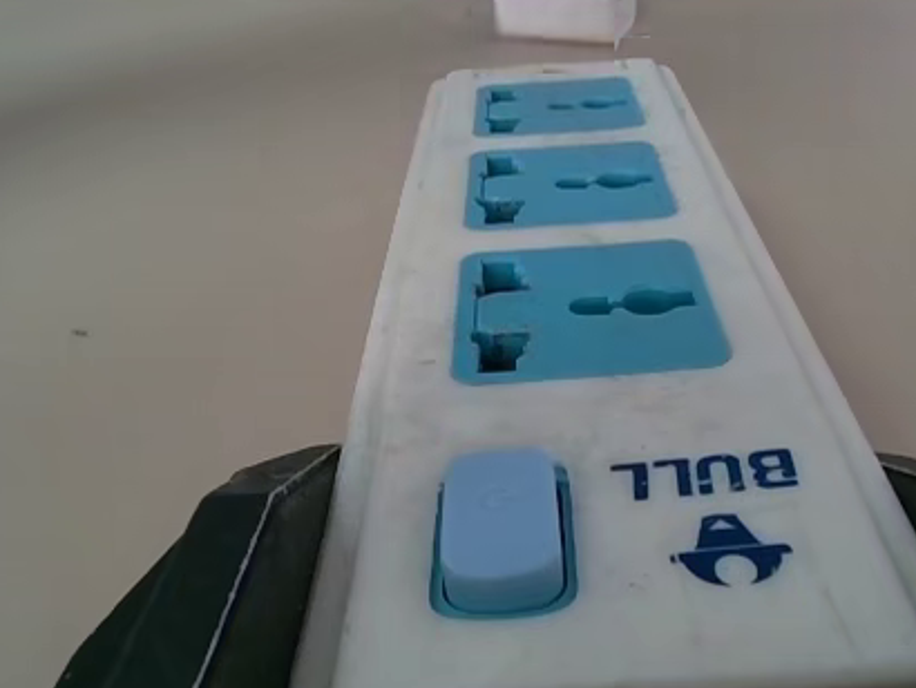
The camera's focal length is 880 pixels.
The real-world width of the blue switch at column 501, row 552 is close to 1.1 cm.
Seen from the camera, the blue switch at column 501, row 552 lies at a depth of 7.2 cm.
